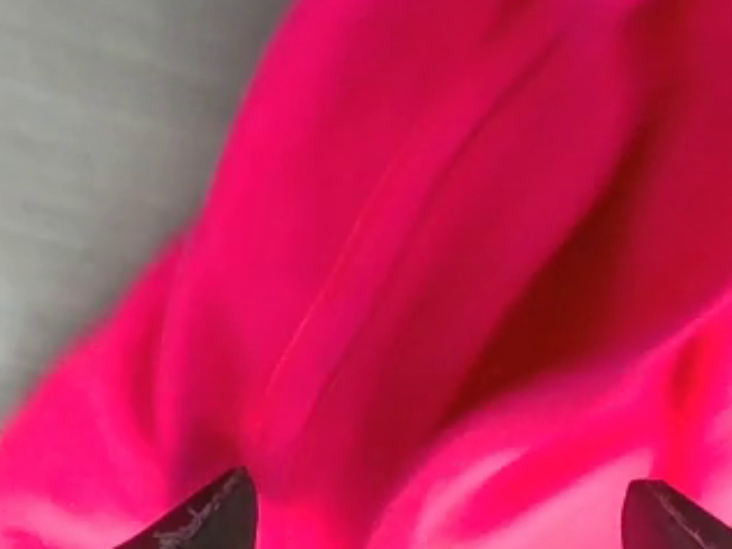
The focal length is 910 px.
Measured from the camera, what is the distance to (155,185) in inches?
5.94

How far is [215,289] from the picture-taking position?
0.155 m

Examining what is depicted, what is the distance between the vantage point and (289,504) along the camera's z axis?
17.2 centimetres

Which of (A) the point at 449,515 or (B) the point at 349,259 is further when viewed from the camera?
(A) the point at 449,515

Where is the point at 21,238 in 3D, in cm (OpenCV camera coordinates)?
(-5.4, -0.5, 15.1)

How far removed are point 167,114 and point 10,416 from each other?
6.1 centimetres

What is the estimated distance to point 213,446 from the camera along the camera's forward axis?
0.165 metres

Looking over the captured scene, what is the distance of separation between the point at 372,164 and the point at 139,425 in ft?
0.204

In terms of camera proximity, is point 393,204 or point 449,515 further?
point 449,515

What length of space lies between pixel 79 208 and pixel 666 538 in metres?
0.102

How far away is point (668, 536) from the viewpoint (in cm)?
11.3

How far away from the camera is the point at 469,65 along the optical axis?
0.476 ft

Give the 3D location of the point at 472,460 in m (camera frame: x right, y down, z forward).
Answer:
(0.020, 0.036, 0.170)

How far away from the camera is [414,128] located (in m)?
0.148

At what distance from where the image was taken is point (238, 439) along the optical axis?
165 millimetres

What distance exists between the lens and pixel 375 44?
0.469 ft

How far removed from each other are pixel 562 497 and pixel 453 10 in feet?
0.321

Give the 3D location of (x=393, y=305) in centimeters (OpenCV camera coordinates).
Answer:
(0.5, 0.6, 15.9)

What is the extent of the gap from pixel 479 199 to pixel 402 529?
0.068 m

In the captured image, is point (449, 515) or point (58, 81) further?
point (449, 515)

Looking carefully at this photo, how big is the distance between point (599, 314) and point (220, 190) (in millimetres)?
70
